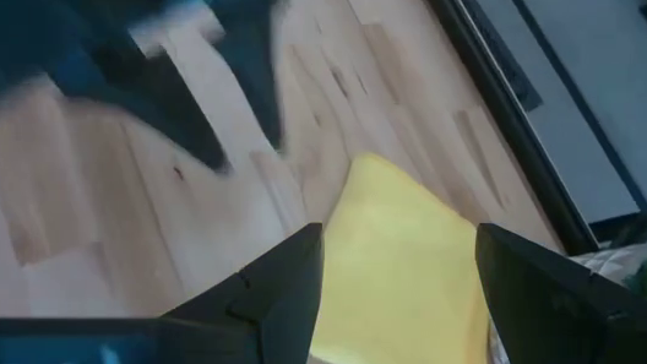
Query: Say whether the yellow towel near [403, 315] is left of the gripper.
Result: no
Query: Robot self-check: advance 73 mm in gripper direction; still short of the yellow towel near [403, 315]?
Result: yes
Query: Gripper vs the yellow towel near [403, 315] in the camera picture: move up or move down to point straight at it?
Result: It has to go down to point at the yellow towel near [403, 315].
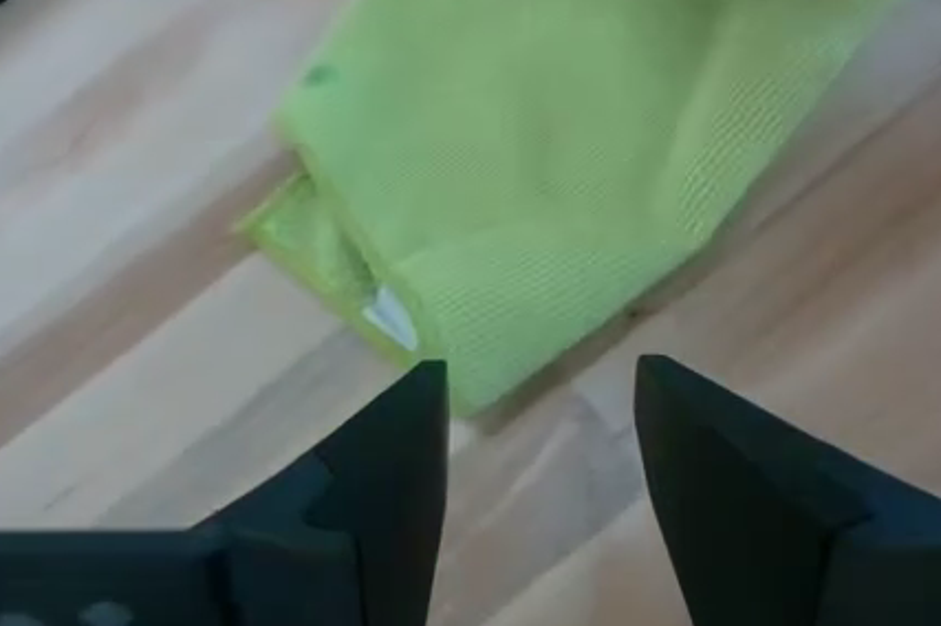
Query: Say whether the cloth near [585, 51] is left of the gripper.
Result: no
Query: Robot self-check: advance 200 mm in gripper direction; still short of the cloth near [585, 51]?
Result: no
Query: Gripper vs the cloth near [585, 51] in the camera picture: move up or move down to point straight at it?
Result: It has to go up to point at the cloth near [585, 51].
